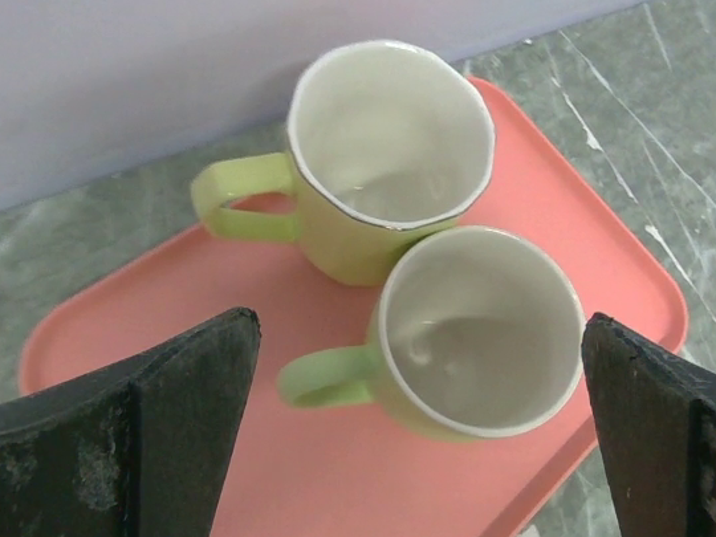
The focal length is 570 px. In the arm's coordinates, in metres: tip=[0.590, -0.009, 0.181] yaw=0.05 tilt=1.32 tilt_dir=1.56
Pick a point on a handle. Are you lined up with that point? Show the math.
Handle: pixel (322, 381)
Where the gripper would land if lowered vertically: (384, 368)
Offset right in the image: about -0.020 m
Offset up in the image: about -0.002 m
Image right, in the arm's axes = (cos(yaw), sin(yaw)) = (cos(0.05), sin(0.05)) = (0.999, 0.050)
Image up, in the arm's axes = (-sin(yaw), cos(yaw)) = (-0.050, 0.999)
Move = offset right * image right + offset up * image up = -0.020 * (0.999, 0.050) + (-0.002) * (-0.050, 0.999) = (-0.020, -0.003) m
Goal = tip + move = (0.590, -0.009) + (-0.020, -0.003) = (0.570, -0.012) m
Distance to move = sqrt((-0.020)^2 + (-0.003)^2) = 0.02022 m
Lined up (within 0.02 m)? 0.02022 >= 0.02, so no
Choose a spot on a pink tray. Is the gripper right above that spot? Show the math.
Pink tray: pixel (349, 493)
Where the gripper would land if lowered vertically: (384, 368)
Offset right in the image: about -0.001 m
Offset up in the image: about -0.037 m
Image right, in the arm's axes = (cos(yaw), sin(yaw)) = (cos(0.05), sin(0.05)) = (0.999, 0.050)
Image up, in the arm's axes = (-sin(yaw), cos(yaw)) = (-0.050, 0.999)
Move = offset right * image right + offset up * image up = -0.001 * (0.999, 0.050) + (-0.037) * (-0.050, 0.999) = (0.001, -0.037) m
Goal = tip + move = (0.590, -0.009) + (0.001, -0.037) = (0.591, -0.046) m
Distance to move = sqrt(0.001^2 + (-0.037)^2) = 0.037 m
Lined up (within 0.02 m)? 0.037 >= 0.02, so no
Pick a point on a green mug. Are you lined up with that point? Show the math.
Green mug: pixel (353, 142)
Where the gripper would land if lowered vertically: (384, 368)
Offset right in the image: about -0.016 m
Offset up in the image: about 0.114 m
Image right, in the arm's axes = (cos(yaw), sin(yaw)) = (cos(0.05), sin(0.05)) = (0.999, 0.050)
Image up, in the arm's axes = (-sin(yaw), cos(yaw)) = (-0.050, 0.999)
Move = offset right * image right + offset up * image up = -0.016 * (0.999, 0.050) + 0.114 * (-0.050, 0.999) = (-0.022, 0.113) m
Goal = tip + move = (0.590, -0.009) + (-0.022, 0.113) = (0.568, 0.104) m
Distance to move = sqrt((-0.022)^2 + 0.113^2) = 0.115 m
Lined up (within 0.02 m)? 0.115 >= 0.02, so no
